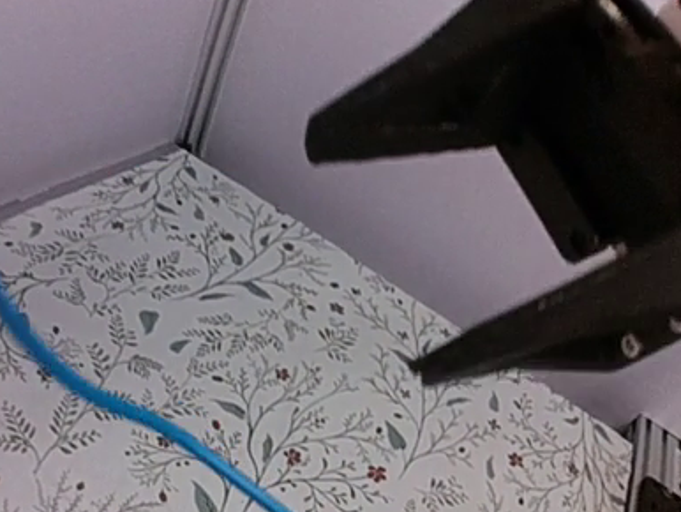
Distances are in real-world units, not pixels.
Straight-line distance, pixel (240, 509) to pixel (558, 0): 40.3 cm.
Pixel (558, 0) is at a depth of 13.9 cm.
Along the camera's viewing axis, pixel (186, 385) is 49.4 cm out.
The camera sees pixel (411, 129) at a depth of 15.9 cm.
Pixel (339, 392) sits 55.5 cm from the camera.
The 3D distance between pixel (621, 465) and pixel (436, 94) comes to 63.0 cm.
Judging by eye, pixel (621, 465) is 62.3 cm from the camera.
